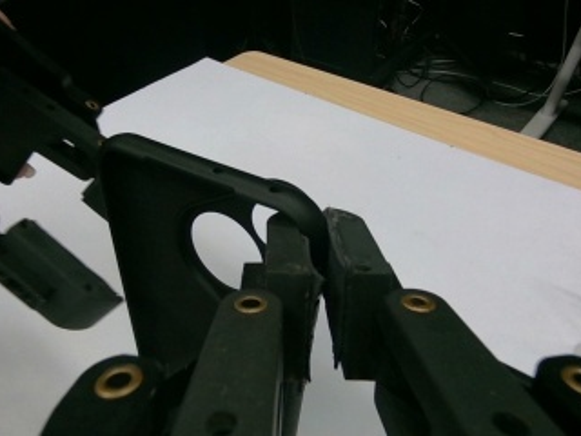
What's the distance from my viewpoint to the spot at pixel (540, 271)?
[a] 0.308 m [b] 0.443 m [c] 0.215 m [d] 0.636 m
a
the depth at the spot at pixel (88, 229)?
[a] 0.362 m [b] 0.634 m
a
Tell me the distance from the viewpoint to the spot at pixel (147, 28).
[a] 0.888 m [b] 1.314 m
b
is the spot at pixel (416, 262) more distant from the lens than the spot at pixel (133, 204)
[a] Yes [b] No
a
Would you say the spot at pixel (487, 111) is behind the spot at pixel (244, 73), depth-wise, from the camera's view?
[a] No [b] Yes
b
